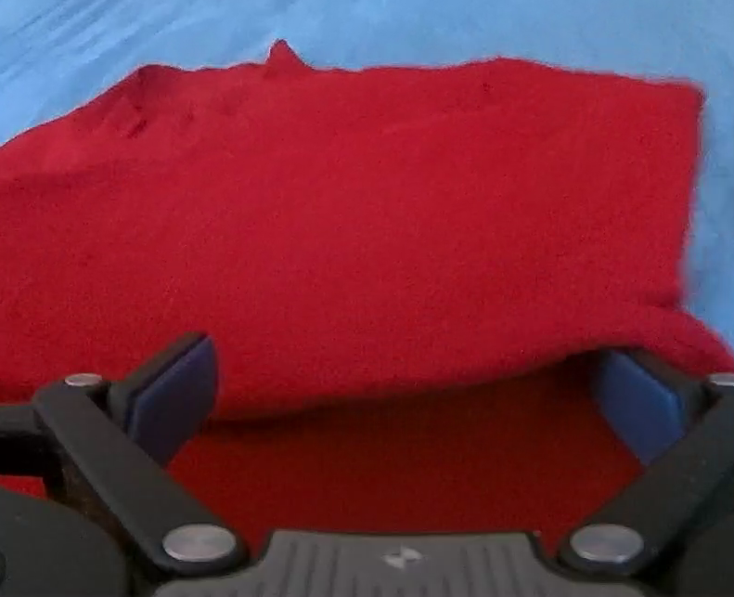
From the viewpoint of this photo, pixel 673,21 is 268 mm away.
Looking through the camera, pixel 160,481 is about 74 mm away.
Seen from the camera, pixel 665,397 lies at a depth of 101 mm.
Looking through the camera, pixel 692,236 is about 176 mm away.
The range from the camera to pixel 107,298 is 190 mm.
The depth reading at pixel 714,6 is 268 mm.
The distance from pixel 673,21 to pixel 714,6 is 26 mm.
